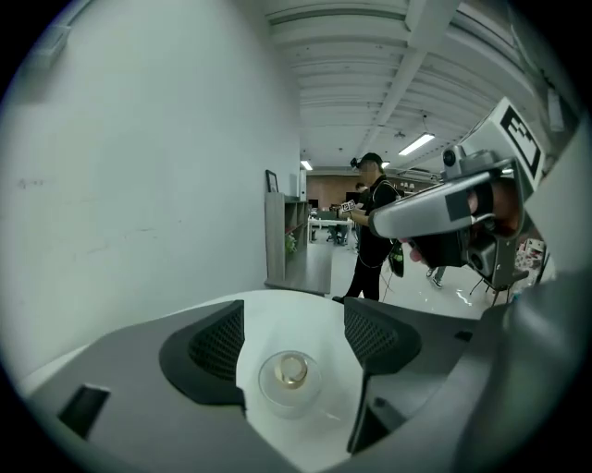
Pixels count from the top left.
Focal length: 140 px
Which of pixel column 405, row 225 and pixel column 211, row 250 is at the greater distance from the camera? Tell me briefly.
=> Pixel column 211, row 250, I'd say.
Is pixel column 342, row 141 or pixel column 239, row 185 the nearer one? Answer in a sentence.
=> Pixel column 239, row 185 is closer.
Is pixel column 333, row 118 out past 500 cm from the camera? Answer yes or no.
=> No
